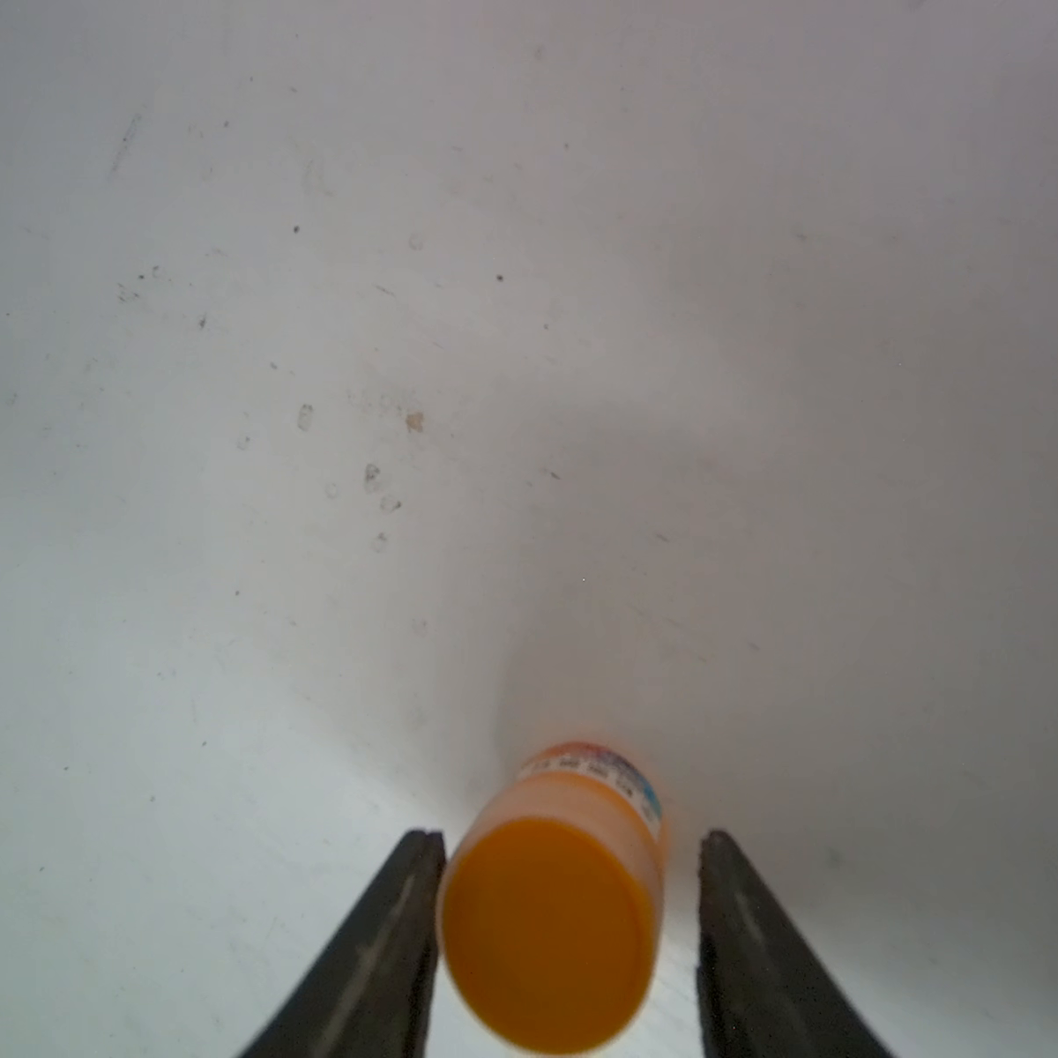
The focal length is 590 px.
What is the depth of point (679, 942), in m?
0.11
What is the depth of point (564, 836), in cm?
8.1
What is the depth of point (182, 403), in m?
0.14
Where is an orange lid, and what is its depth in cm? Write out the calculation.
Location: (546, 909)
Opposite edges: (470, 1006), (624, 868)
Size in the image = √((624 − 470)² + (1006 − 868)²) = 207 px
True size ≈ 2.8 cm
Depth = focal length × true size / size in the image = 590 × 2.8 / 207 = 8.0 cm
